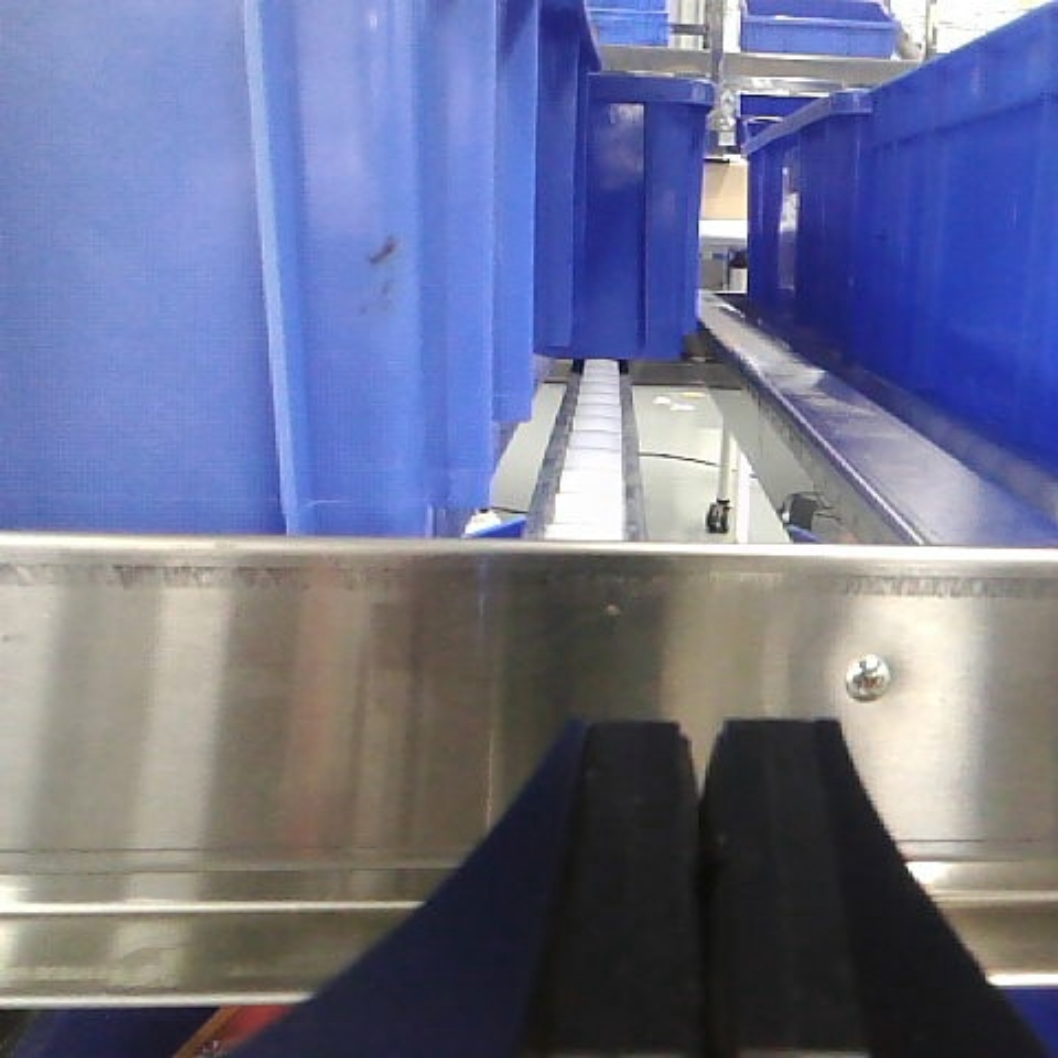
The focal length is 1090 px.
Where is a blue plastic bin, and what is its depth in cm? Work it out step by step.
Pixel: (640, 265)
Edge pixels: (632, 357), (653, 78)
Apparent span = √((653 - 632)² + (357 - 78)²) = 280 px
True span ≈ 18.3 cm
Distance = focal length × true span / apparent span = 1090 × 18.3 / 280 = 71.2 cm
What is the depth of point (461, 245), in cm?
26.0
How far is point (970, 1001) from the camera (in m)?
0.07
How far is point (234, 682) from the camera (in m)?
0.21
